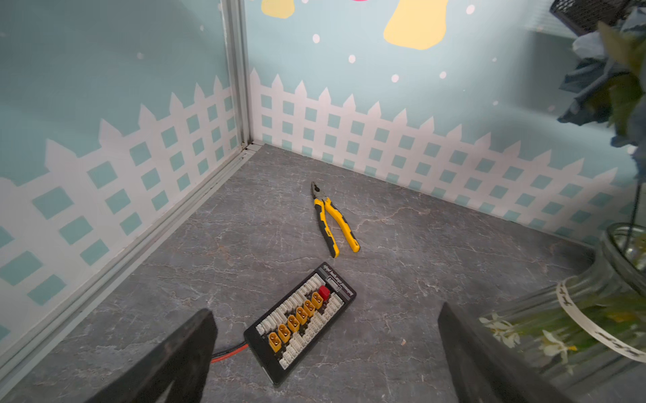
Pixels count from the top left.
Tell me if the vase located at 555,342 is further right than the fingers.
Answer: yep
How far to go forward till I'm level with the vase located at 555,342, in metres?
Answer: That'd be 0.081 metres.
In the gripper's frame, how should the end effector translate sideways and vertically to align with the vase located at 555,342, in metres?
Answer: It's 0.236 metres to the right and 0.144 metres down in the gripper's frame.
